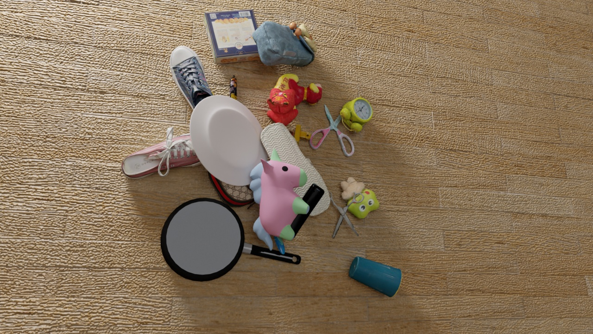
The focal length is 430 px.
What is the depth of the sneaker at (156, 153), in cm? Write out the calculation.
Edge pixels: (121, 167), (192, 144)
True size across the line of sight ≈ 18.4 cm
Size in pixels = √((192 − 121)² + (167 − 144)²) = 75 px
Distance = focal length × true size ÷ size in pixels = 430 × 18.4 ÷ 75 = 105.5 cm
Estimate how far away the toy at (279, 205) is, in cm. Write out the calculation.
Edge pixels: (274, 149), (281, 239)
True size across the line of sight ≈ 22.3 cm
Size in pixels = √((281 − 274)² + (239 − 149)²) = 90 px
Distance = focal length × true size ÷ size in pixels = 430 × 22.3 ÷ 90 = 106.5 cm
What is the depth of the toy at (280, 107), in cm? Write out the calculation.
Edge pixels: (286, 89), (286, 125)
True size across the line of sight ≈ 9.8 cm
Size in pixels = 125 − 89 = 36 px
Distance = focal length × true size ÷ size in pixels = 430 × 9.8 ÷ 36 = 117.1 cm
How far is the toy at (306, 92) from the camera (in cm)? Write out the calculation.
Edge pixels: (276, 82), (319, 99)
True size across the line of sight ≈ 13.3 cm
Size in pixels = √((319 − 276)² + (99 − 82)²) = 46 px
Distance = focal length × true size ÷ size in pixels = 430 × 13.3 ÷ 46 = 124.3 cm
